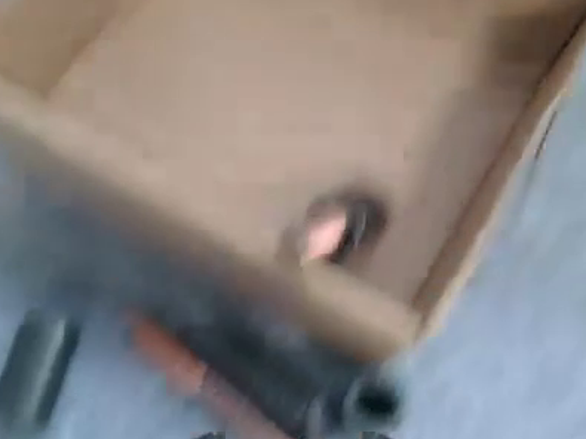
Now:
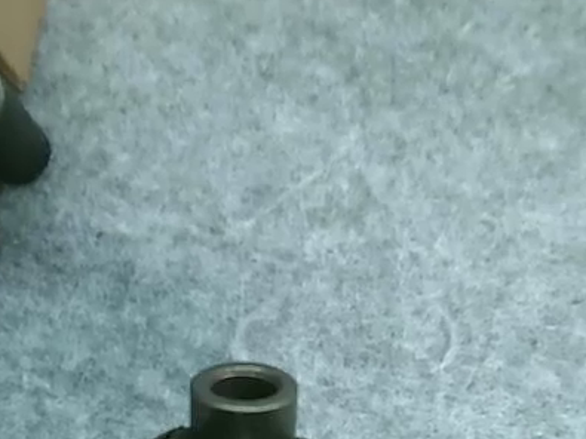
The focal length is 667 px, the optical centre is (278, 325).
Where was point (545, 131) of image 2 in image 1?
out of view
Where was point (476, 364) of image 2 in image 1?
out of view
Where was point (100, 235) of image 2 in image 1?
out of view
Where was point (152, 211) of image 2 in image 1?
out of view
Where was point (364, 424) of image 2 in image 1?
out of view
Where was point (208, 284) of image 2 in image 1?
out of view
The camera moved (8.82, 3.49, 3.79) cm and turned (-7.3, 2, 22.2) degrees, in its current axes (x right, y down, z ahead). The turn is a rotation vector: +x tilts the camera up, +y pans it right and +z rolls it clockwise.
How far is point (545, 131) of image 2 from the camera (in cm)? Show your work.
In image 1: out of view, so can't triangulate
Depth by eye ≈ 17.7 cm
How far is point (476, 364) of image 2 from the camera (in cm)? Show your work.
In image 1: out of view, so can't triangulate
Depth by eye ≈ 17.0 cm
